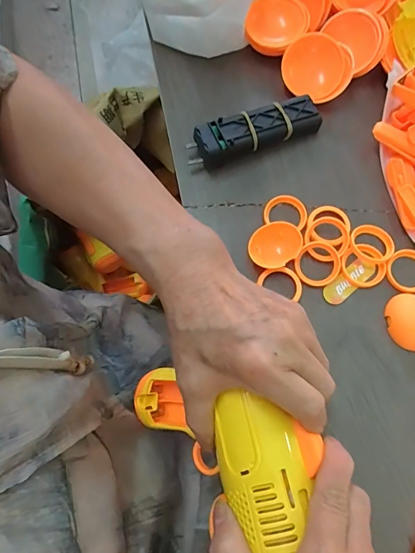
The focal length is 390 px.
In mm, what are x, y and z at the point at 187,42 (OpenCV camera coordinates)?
(-19, -222, 367)

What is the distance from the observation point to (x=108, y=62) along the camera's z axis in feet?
3.15

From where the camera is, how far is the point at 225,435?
0.739ft

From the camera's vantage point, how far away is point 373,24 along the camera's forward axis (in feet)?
1.12

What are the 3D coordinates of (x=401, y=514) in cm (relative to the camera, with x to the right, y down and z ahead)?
(13.0, 16.0, 25.6)

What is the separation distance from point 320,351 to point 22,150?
8.39 inches

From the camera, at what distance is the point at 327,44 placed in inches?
13.40

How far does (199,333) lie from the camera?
0.699 feet

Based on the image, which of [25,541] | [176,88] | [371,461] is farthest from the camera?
[176,88]

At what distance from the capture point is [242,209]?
327 mm

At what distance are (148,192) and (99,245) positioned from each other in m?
0.41

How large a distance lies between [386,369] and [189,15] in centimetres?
33.4

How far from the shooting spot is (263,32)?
35.8 centimetres

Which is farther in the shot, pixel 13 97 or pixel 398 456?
pixel 398 456

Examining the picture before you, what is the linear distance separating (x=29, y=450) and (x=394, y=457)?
9.28 inches

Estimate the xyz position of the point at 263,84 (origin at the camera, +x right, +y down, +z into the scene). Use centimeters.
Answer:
(5.2, -17.7, 35.8)

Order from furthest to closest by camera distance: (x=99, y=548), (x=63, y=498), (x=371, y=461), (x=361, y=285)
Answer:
(x=361, y=285) > (x=371, y=461) > (x=99, y=548) > (x=63, y=498)

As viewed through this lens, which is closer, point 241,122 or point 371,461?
point 371,461

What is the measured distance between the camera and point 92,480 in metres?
0.23

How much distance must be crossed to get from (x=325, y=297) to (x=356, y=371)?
5.9 cm

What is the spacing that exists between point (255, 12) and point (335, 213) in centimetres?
20.2

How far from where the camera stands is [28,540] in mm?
166

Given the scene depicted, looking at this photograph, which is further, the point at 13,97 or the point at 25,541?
the point at 13,97
